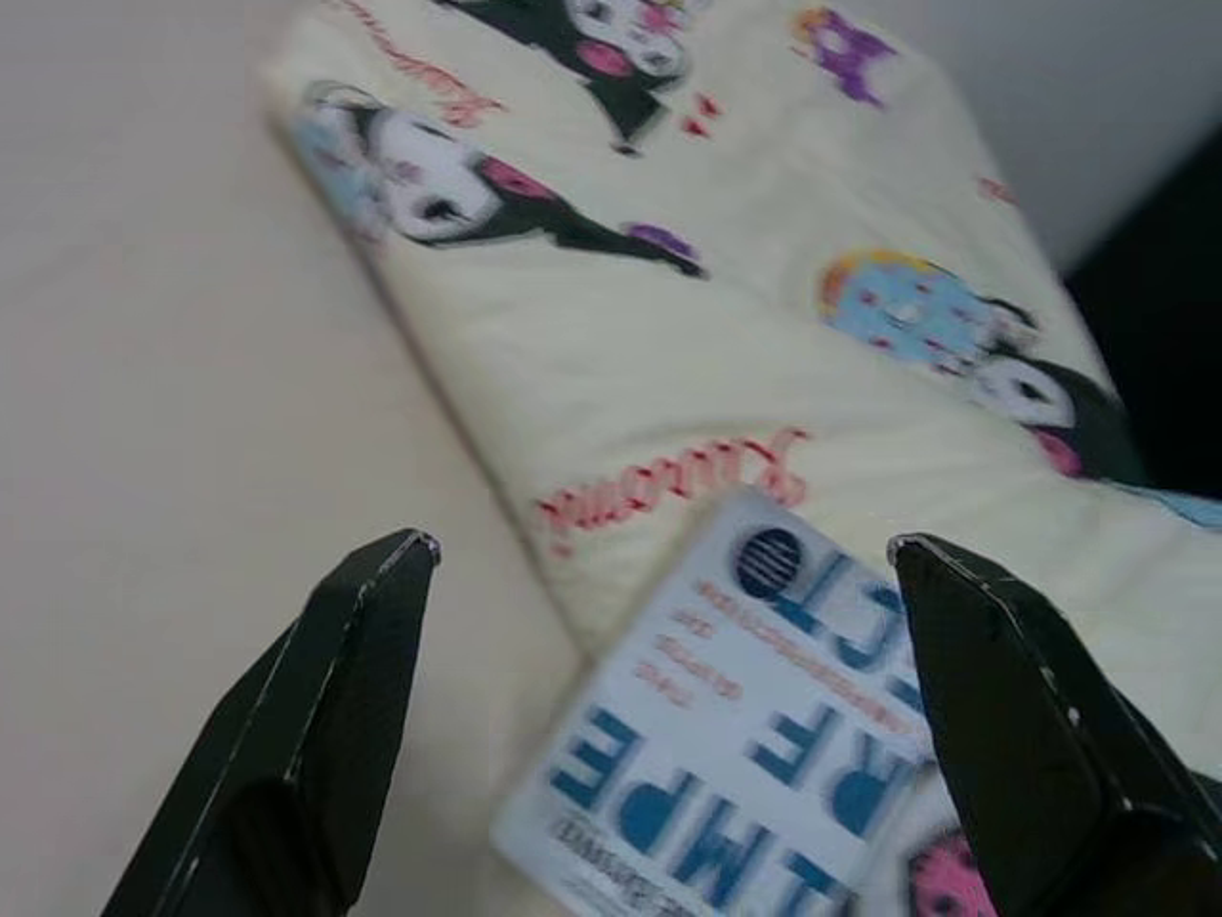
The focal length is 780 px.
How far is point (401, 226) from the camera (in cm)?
43.3
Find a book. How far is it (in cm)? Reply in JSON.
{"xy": [745, 765], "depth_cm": 34.0}
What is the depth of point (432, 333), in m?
0.429
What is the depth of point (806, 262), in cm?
58.3
